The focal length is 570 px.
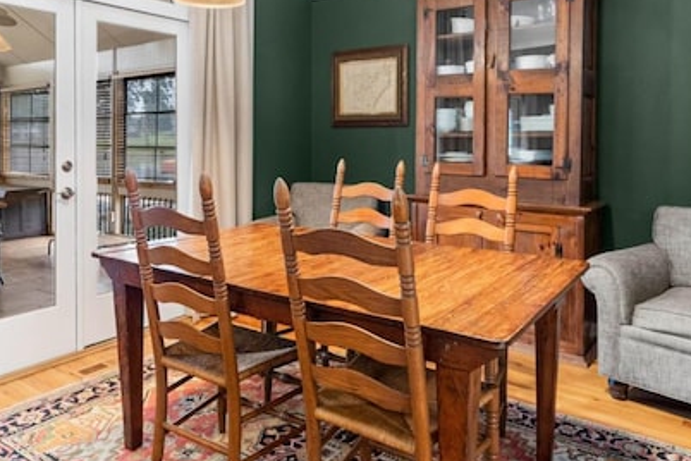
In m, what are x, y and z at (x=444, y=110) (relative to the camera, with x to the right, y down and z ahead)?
(0.64, -0.78, 3.63)

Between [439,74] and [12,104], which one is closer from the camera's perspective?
[12,104]

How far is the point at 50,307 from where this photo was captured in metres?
3.21

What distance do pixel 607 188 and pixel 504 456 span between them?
1.96 m

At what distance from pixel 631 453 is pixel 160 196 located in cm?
302

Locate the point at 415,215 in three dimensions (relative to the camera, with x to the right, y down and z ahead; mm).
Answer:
(452, -102, 3691)

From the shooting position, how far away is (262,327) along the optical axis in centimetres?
354

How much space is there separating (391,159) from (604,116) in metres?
1.56

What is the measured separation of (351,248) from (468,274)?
0.69 meters

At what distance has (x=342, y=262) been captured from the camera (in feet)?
6.95

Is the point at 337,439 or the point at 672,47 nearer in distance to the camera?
the point at 337,439

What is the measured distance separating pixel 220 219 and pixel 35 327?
1319 mm

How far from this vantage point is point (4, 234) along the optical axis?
9.99 feet

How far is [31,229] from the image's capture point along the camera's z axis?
10.3ft

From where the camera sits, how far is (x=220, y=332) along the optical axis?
70.7 inches

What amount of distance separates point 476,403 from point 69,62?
2834 millimetres

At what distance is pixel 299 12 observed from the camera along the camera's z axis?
4.55m

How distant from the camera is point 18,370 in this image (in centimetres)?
307

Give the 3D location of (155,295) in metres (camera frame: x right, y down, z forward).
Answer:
(-0.64, 0.21, 1.93)

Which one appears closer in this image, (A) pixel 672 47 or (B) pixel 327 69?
(A) pixel 672 47

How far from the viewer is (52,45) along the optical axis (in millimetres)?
3022

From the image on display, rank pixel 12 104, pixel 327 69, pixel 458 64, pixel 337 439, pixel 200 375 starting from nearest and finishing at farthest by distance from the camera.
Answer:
pixel 200 375 → pixel 337 439 → pixel 12 104 → pixel 458 64 → pixel 327 69

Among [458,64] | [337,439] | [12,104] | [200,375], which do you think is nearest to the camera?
[200,375]
